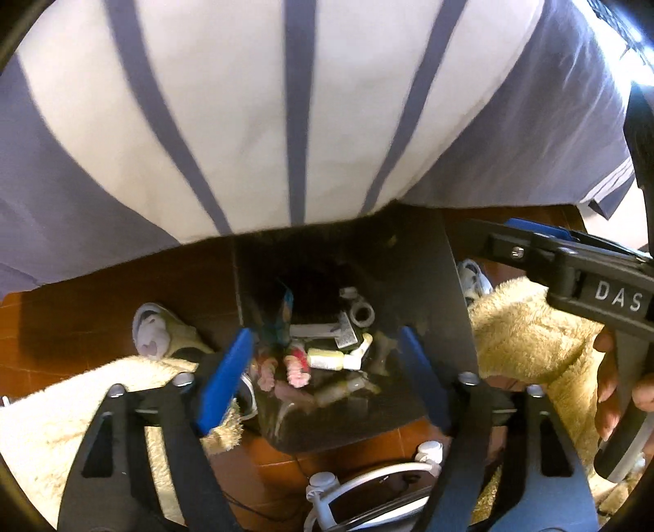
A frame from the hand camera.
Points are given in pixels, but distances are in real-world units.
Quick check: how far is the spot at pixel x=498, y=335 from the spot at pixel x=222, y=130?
That's roughly 35.3cm.
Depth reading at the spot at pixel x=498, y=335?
Depth: 26.7cm.
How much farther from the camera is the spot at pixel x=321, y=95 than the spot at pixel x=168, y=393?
Approximately 2.2cm.
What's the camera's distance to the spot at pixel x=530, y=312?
Roughly 24.0cm.
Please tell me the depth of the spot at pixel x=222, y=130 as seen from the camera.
That's 8.7cm.
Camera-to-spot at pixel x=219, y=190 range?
That's 12.3cm.
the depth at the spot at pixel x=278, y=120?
Maybe 9.1cm.
